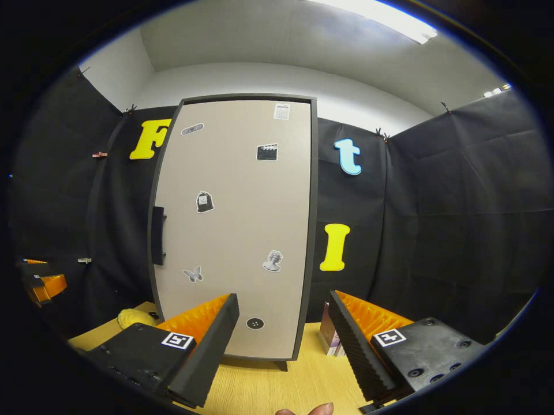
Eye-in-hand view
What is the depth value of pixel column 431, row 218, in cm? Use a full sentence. The range from the camera to pixel column 431, row 218 is 69.4 cm.
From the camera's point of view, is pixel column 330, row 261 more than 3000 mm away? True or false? False.
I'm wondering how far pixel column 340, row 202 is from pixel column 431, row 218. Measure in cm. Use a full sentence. The vector from pixel column 431, row 218 to pixel column 340, row 202 has a length of 54.8 cm.
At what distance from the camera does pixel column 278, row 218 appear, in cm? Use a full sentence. The depth of pixel column 278, row 218 is 57.7 cm.
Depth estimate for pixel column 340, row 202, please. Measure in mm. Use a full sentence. Measured from the camera, pixel column 340, row 202 is 1069 mm away.
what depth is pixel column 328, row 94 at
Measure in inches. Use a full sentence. The depth of pixel column 328, row 94 is 46.2 in.
